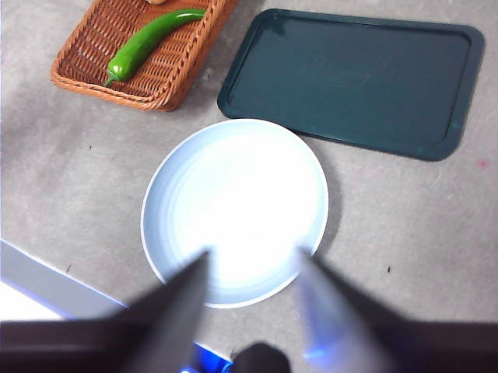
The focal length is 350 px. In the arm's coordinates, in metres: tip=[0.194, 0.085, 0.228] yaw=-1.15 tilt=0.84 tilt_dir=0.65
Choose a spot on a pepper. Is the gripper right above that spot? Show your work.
Pepper: pixel (123, 66)
Spot straight below the gripper: (313, 320)
Gap right in the picture ≈ -0.217 m
Gap up in the picture ≈ 0.300 m
Picture right, in the arm's axes = (cos(yaw), sin(yaw)) = (cos(-1.15), sin(-1.15)) = (0.408, -0.913)
Picture up, in the arm's axes = (-sin(yaw), cos(yaw)) = (0.913, 0.408)
Move = gap right × picture right + gap up × picture up = -0.217 × (0.408, -0.913) + 0.300 × (0.913, 0.408) = (0.185, 0.321) m
Target = tip + move = (0.194, 0.085) + (0.185, 0.321) = (0.379, 0.406) m
Distance to move = √(0.185² + 0.321²) = 0.370 m
Lined up (within 0.02 m)? 0.370 ≥ 0.02, so no
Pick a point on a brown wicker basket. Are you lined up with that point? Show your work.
Brown wicker basket: pixel (184, 58)
Spot straight below the gripper: (313, 320)
Gap right in the picture ≈ -0.121 m
Gap up in the picture ≈ 0.269 m
Picture right, in the arm's axes = (cos(yaw), sin(yaw)) = (cos(-1.15), sin(-1.15)) = (0.408, -0.913)
Picture up, in the arm's axes = (-sin(yaw), cos(yaw)) = (0.913, 0.408)
Move = gap right × picture right + gap up × picture up = -0.121 × (0.408, -0.913) + 0.269 × (0.913, 0.408) = (0.196, 0.220) m
Target = tip + move = (0.194, 0.085) + (0.196, 0.220) = (0.390, 0.305) m
Distance to move = √(0.196² + 0.220²) = 0.295 m
Lined up (within 0.02 m)? 0.295 ≥ 0.02, so no
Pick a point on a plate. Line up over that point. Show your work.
Plate: pixel (239, 193)
Spot straight below the gripper: (313, 320)
Gap right in the picture ≈ -0.071 m
Gap up in the picture ≈ 0.129 m
Picture right, in the arm's axes = (cos(yaw), sin(yaw)) = (cos(-1.15), sin(-1.15)) = (0.408, -0.913)
Picture up, in the arm's axes = (-sin(yaw), cos(yaw)) = (0.913, 0.408)
Move = gap right × picture right + gap up × picture up = -0.071 × (0.408, -0.913) + 0.129 × (0.913, 0.408) = (0.089, 0.117) m
Target = tip + move = (0.194, 0.085) + (0.089, 0.117) = (0.283, 0.202) m
Distance to move = √(0.089² + 0.117²) = 0.147 m
Lined up to begin with (within 0.02 m)? 0.147 ≥ 0.02, so no
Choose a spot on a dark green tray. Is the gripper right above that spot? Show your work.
Dark green tray: pixel (381, 85)
Spot straight below the gripper: (313, 320)
Gap right in the picture ≈ 0.088 m
Gap up in the picture ≈ 0.234 m
Picture right, in the arm's axes = (cos(yaw), sin(yaw)) = (cos(-1.15), sin(-1.15)) = (0.408, -0.913)
Picture up, in the arm's axes = (-sin(yaw), cos(yaw)) = (0.913, 0.408)
Move = gap right × picture right + gap up × picture up = 0.088 × (0.408, -0.913) + 0.234 × (0.913, 0.408) = (0.250, 0.015) m
Target = tip + move = (0.194, 0.085) + (0.250, 0.015) = (0.444, 0.100) m
Distance to move = √(0.250² + 0.015²) = 0.250 m
Lined up (within 0.02 m)? 0.250 ≥ 0.02, so no
